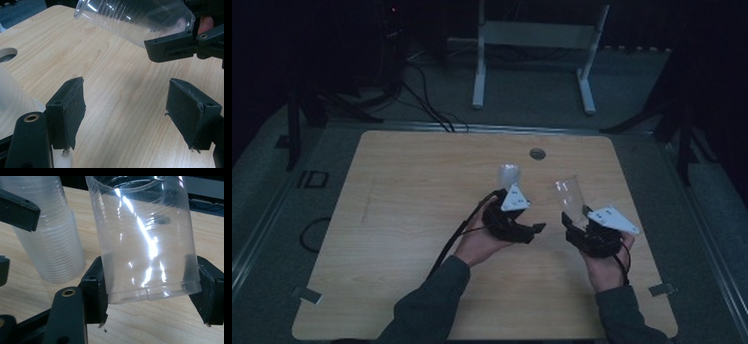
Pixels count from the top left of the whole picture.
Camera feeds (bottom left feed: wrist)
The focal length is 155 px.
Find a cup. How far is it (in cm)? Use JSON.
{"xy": [143, 237], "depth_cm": 7.6}
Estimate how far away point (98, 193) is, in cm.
7.9
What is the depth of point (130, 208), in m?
0.077
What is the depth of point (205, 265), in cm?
8.6
